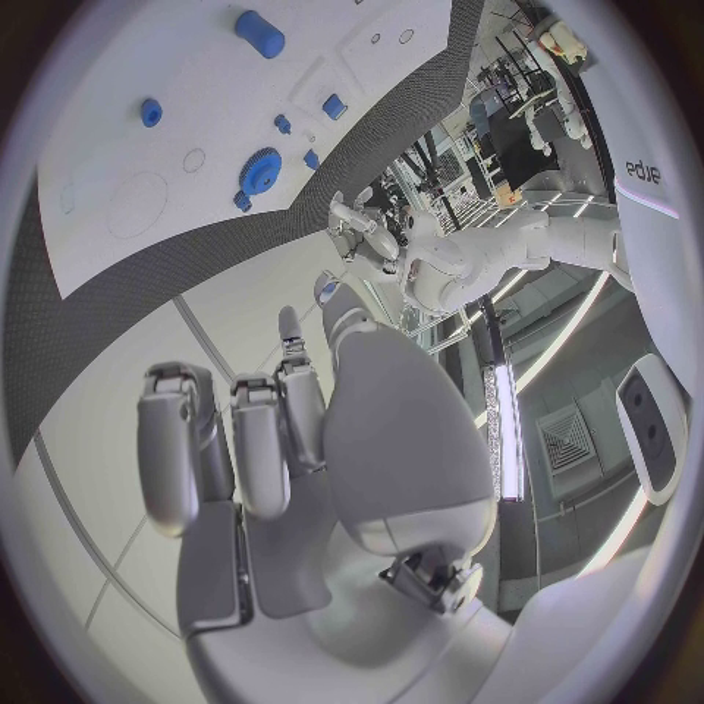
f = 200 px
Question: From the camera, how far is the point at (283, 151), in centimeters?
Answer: 21.6 cm

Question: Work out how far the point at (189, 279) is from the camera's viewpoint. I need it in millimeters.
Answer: 288 mm

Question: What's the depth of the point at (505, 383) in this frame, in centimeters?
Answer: 53.6 cm

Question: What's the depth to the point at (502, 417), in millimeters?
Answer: 511 mm

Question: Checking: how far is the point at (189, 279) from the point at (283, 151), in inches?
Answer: 9.5 in

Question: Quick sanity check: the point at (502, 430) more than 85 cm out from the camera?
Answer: No

